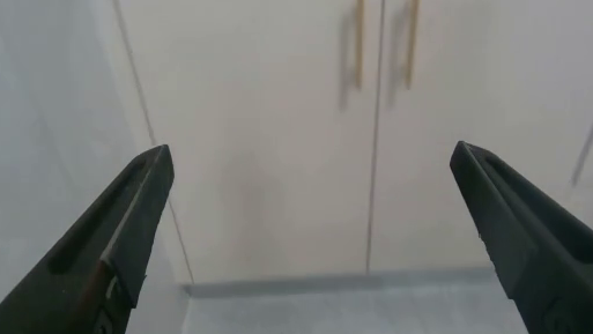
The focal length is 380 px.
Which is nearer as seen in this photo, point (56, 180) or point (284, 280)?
point (56, 180)

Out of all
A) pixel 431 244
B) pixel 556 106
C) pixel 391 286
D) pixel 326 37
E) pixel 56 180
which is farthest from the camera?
pixel 391 286

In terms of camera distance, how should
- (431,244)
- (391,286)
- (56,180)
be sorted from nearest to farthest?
(56,180), (431,244), (391,286)

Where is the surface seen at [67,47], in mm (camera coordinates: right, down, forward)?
(-317, -164, 512)

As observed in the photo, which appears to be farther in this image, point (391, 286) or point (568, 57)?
point (391, 286)

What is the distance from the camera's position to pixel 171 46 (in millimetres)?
606

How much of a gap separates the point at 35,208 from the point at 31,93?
0.138 m

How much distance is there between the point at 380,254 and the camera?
867mm

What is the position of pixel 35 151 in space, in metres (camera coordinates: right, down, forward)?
(-0.309, -0.018, 0.434)

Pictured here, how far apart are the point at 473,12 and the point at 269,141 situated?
1.311 feet

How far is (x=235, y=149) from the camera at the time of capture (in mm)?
704

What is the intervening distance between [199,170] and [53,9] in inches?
13.44

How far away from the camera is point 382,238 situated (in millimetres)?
842

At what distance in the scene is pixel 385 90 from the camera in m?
0.671

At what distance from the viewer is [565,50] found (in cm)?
65.7

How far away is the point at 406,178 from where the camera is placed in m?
0.766

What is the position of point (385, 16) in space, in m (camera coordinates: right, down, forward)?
(0.140, -0.239, 0.609)

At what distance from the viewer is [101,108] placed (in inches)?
22.86

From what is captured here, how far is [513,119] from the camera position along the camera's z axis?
71.6 cm

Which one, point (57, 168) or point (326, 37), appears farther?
point (326, 37)

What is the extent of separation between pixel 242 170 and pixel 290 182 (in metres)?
0.098

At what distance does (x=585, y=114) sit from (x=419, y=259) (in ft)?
1.441
